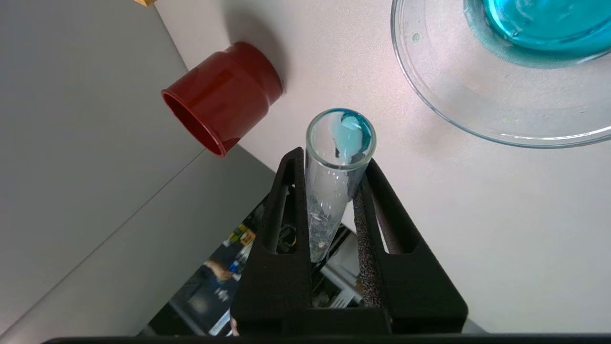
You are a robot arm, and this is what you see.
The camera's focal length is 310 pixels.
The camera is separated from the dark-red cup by 269 mm.
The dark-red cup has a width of 75 mm.
